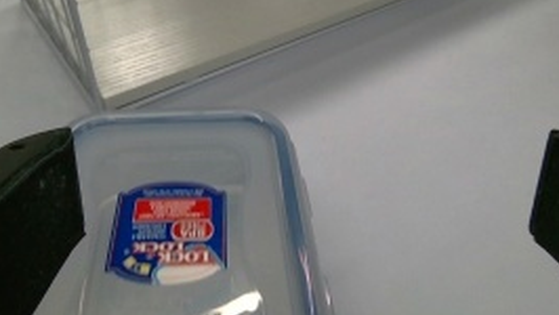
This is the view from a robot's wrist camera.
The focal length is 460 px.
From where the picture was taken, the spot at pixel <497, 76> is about 12 inches away.
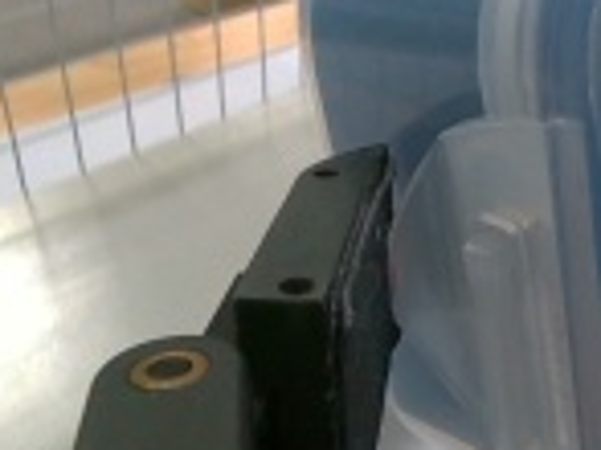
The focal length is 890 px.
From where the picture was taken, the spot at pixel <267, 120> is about 18 inches away.
